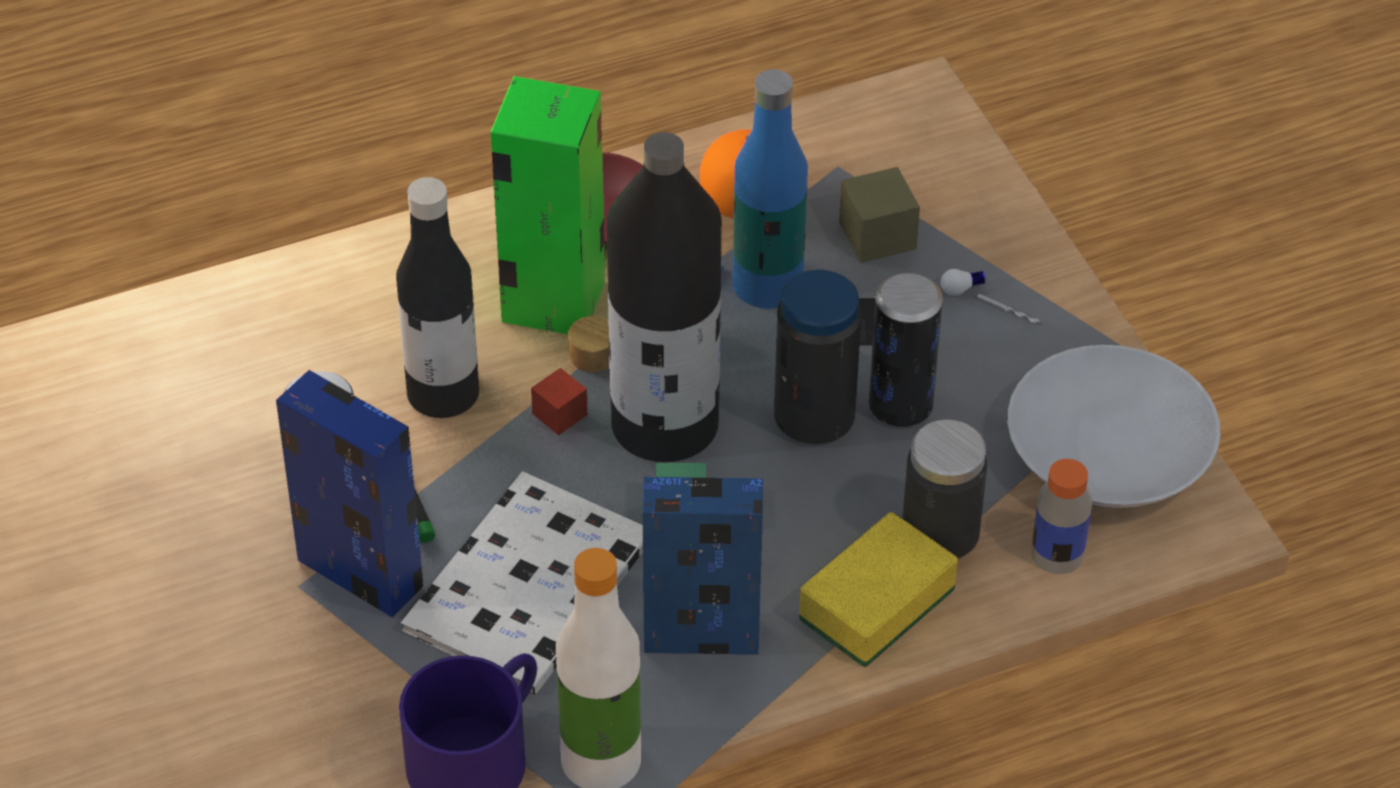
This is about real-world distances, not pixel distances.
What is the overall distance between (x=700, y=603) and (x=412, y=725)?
0.234m

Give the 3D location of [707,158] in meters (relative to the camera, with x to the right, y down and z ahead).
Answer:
(0.006, -0.201, 2.795)

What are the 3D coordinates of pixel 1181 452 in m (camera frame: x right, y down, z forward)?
(0.388, 0.047, 2.639)

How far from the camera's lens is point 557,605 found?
2.532 meters

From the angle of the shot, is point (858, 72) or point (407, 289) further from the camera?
point (858, 72)

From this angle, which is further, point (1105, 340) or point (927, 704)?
point (927, 704)

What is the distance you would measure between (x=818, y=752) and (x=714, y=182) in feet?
2.301

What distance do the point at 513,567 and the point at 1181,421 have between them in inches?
21.91

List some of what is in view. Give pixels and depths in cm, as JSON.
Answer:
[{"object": "bowl", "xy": [1116, 422], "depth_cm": 266.9}]

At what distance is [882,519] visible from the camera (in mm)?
2554

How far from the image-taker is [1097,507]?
8.580 ft

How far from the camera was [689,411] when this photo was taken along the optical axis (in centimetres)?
260.4

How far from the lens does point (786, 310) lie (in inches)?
100.77

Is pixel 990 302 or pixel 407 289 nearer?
pixel 407 289

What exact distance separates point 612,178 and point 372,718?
1.952 ft

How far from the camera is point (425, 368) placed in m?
2.632

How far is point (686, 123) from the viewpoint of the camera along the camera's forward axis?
12.547ft

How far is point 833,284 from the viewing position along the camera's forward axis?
2.576 meters
